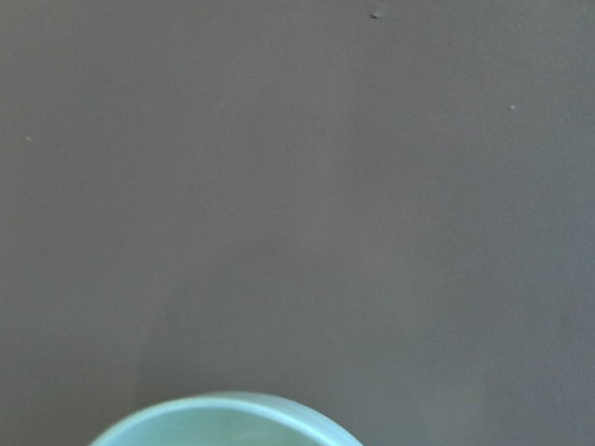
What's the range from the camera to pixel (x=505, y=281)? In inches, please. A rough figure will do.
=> 7 inches.
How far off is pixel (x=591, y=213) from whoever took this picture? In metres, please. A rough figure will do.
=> 0.18 metres.
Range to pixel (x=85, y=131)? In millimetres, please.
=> 237 millimetres.
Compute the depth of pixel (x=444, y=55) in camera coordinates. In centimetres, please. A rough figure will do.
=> 19 centimetres.
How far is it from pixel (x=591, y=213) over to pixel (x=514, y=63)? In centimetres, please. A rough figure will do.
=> 6 centimetres.
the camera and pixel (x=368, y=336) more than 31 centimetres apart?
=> No.
